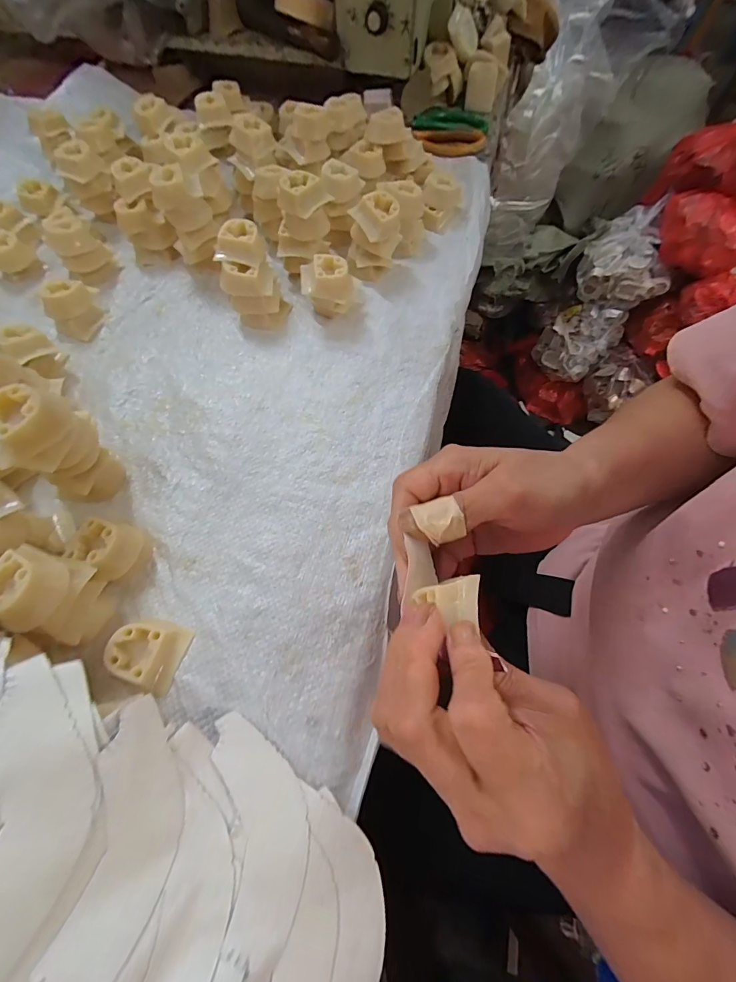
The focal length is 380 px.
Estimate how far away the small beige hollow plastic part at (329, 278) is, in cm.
34.8
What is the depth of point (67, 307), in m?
0.336
